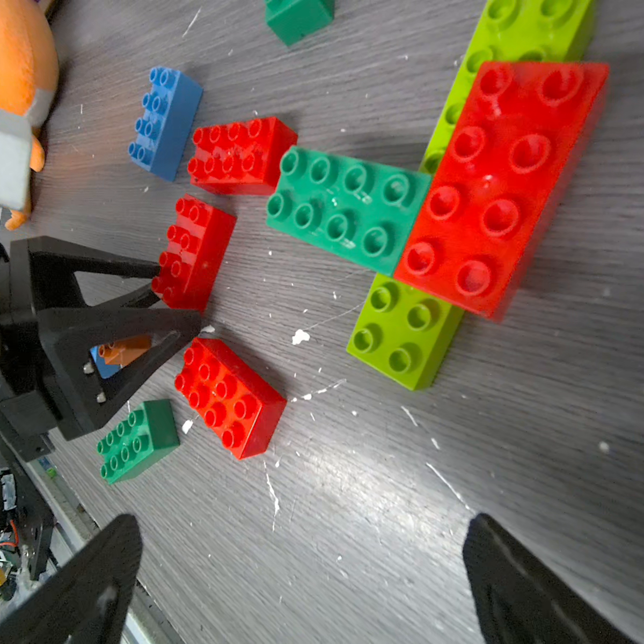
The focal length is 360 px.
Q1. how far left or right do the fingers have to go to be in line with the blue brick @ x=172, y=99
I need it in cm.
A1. 9.4 to the left

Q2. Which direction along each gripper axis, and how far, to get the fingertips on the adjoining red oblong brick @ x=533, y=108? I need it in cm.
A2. 6.0 to the right, then 9.3 up, then 5.0 forward

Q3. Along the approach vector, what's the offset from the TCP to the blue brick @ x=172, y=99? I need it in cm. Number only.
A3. 21.7

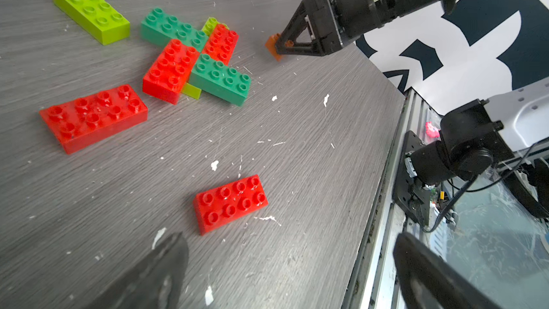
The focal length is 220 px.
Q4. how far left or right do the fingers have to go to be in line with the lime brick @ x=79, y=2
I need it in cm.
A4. 21.3 to the left

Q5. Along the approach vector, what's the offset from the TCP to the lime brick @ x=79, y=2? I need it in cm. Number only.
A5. 18.9

